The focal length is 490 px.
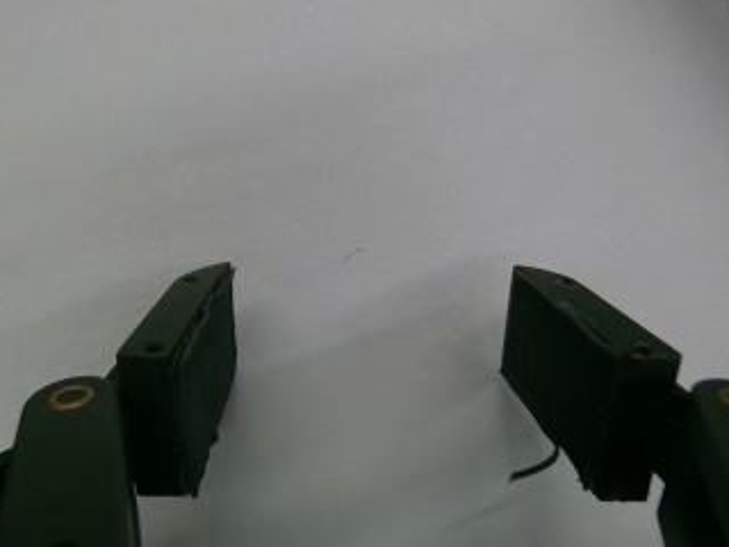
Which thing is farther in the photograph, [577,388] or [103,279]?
[103,279]

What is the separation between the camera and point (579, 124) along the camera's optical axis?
14.0 centimetres

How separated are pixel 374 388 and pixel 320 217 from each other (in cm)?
4.3

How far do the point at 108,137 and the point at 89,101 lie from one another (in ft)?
0.045

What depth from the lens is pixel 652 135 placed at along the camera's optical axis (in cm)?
14.1

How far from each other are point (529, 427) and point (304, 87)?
10.2 centimetres

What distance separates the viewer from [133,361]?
0.201 feet

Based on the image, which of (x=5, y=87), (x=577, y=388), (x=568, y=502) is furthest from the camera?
(x=5, y=87)

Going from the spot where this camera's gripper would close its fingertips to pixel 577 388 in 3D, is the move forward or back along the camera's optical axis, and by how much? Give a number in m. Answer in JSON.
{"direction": "back", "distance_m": 0.039}

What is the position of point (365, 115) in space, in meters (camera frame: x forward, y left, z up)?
(0.134, 0.000, 0.043)

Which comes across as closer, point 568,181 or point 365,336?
point 365,336

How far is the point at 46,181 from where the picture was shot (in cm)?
11.8

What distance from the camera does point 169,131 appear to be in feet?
0.414

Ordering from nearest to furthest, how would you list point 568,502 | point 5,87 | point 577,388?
point 577,388 < point 568,502 < point 5,87

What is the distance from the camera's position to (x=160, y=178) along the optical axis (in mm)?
121

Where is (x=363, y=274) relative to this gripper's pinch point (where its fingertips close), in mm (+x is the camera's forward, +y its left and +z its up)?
(4, 2, 6)

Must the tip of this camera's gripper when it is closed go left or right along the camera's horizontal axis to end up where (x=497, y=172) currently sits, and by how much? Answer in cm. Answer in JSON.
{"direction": "right", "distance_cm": 3.3}

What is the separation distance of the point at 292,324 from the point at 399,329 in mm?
24

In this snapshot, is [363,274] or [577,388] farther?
[363,274]

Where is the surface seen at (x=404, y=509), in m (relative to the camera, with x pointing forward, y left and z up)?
(0.100, -0.008, -0.048)

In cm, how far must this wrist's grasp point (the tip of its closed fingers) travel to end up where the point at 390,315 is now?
0.5

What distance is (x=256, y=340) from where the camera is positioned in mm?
109

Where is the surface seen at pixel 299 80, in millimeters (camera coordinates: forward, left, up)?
(136, 18, 54)

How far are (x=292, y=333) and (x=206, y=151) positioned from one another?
0.054 m

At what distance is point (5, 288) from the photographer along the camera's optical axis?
0.107 metres

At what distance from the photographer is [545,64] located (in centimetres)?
14.7

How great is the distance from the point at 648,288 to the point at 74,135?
149mm
